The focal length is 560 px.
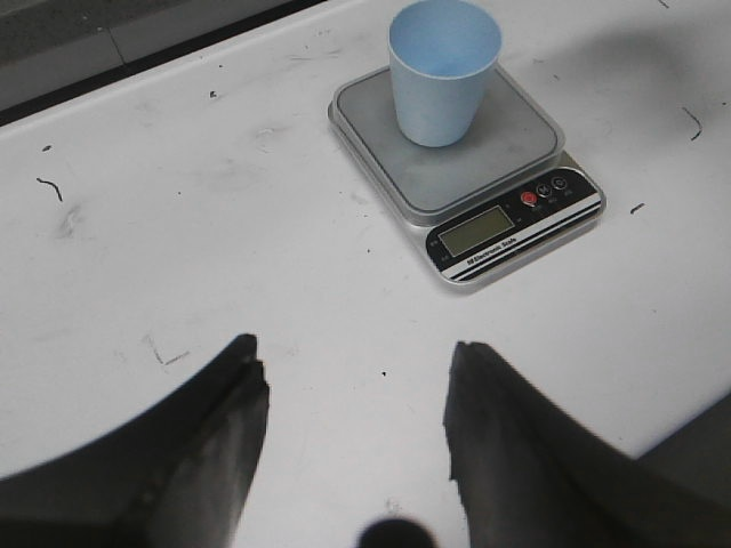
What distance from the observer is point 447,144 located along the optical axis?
42.5cm

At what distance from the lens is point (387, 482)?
0.347m

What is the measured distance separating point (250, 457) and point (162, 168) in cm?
40.7

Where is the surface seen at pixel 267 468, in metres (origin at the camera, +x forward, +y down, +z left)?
(0.351, 0.137, 0.061)

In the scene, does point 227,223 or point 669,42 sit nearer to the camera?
point 227,223

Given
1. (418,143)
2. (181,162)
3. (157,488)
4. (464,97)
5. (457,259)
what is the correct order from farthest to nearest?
1. (181,162)
2. (418,143)
3. (457,259)
4. (464,97)
5. (157,488)

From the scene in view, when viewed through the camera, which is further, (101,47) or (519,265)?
(101,47)

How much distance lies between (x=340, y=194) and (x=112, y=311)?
0.628 ft

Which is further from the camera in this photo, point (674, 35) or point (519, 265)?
point (674, 35)

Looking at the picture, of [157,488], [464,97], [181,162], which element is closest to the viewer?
[157,488]

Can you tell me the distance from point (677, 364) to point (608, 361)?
0.151 feet

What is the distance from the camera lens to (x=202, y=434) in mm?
81

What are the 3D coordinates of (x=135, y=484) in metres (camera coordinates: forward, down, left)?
(0.066, 0.028, 0.027)

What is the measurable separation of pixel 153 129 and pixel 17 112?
0.411ft

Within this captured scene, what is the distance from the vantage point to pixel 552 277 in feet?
1.359

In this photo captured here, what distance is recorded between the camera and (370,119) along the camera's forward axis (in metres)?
0.443

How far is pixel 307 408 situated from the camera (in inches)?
14.59

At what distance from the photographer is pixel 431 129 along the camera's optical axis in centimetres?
40.6

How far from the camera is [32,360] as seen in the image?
0.390m

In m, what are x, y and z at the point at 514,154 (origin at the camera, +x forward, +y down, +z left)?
(0.427, -0.071, -0.113)

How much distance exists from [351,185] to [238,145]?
107 mm

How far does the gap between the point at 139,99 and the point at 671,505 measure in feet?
1.742

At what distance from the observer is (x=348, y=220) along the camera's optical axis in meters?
0.442
